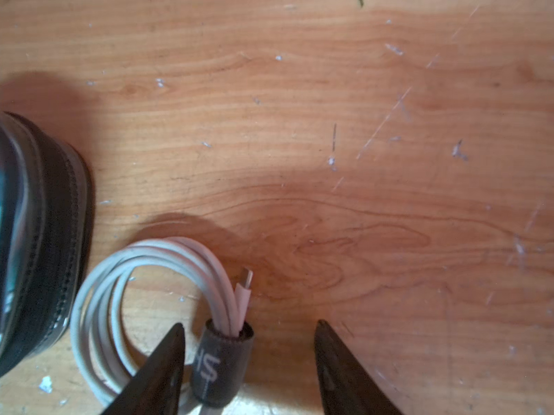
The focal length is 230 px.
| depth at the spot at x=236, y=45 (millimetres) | 109 |
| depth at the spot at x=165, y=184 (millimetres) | 105 |
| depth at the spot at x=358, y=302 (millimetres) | 104 |
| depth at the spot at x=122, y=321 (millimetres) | 102 |
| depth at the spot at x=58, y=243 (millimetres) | 89 |
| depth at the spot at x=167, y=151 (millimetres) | 106 |
